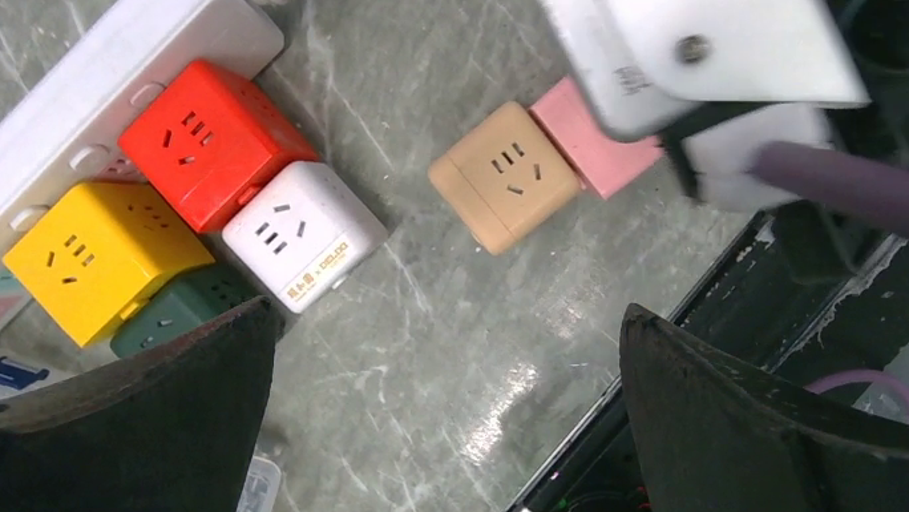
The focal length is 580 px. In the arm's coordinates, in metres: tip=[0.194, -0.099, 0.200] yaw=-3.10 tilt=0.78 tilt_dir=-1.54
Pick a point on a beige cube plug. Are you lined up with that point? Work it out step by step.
Beige cube plug: at (506, 181)
Spot straight below the gripper: (459, 239)
Offset right in the image ≈ 0.024 m
Offset up in the image ≈ 0.034 m
Image right, in the arm's axes = (cos(yaw), sin(yaw)) = (cos(-3.10), sin(-3.10)) = (-0.999, -0.042)
Image up, in the arm's axes = (-sin(yaw), cos(yaw)) = (0.042, -0.999)
Move = offset right × image right + offset up × image up = 0.024 × (-0.999, -0.042) + 0.034 × (0.042, -0.999) = (-0.023, -0.035) m
Goal = tip + move = (0.194, -0.099) + (-0.023, -0.035) = (0.171, -0.134) m
Distance to move = √((-0.023)² + (-0.035)²) = 0.042 m
Lined up (within 0.02 m)? 0.042 ≥ 0.02, so no
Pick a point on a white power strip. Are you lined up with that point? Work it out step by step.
White power strip: at (181, 19)
Spot straight below the gripper: (459, 239)
Offset right in the image ≈ -0.119 m
Offset up in the image ≈ 0.103 m
Image right, in the arm's axes = (cos(yaw), sin(yaw)) = (cos(-3.10), sin(-3.10)) = (-0.999, -0.042)
Image up, in the arm's axes = (-sin(yaw), cos(yaw)) = (0.042, -0.999)
Move = offset right × image right + offset up × image up = -0.119 × (-0.999, -0.042) + 0.103 × (0.042, -0.999) = (0.123, -0.098) m
Goal = tip + move = (0.194, -0.099) + (0.123, -0.098) = (0.317, -0.197) m
Distance to move = √(0.123² + (-0.098)²) = 0.157 m
Lined up (within 0.02 m)? 0.157 ≥ 0.02, so no
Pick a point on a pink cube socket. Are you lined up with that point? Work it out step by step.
Pink cube socket: at (607, 161)
Spot straight below the gripper: (459, 239)
Offset right in the image ≈ 0.073 m
Offset up in the image ≈ 0.044 m
Image right, in the arm's axes = (cos(yaw), sin(yaw)) = (cos(-3.10), sin(-3.10)) = (-0.999, -0.042)
Image up, in the arm's axes = (-sin(yaw), cos(yaw)) = (0.042, -0.999)
Move = offset right × image right + offset up × image up = 0.073 × (-0.999, -0.042) + 0.044 × (0.042, -0.999) = (-0.071, -0.047) m
Goal = tip + move = (0.194, -0.099) + (-0.071, -0.047) = (0.123, -0.146) m
Distance to move = √((-0.071)² + (-0.047)²) = 0.085 m
Lined up (within 0.02 m)? 0.085 ≥ 0.02, so no
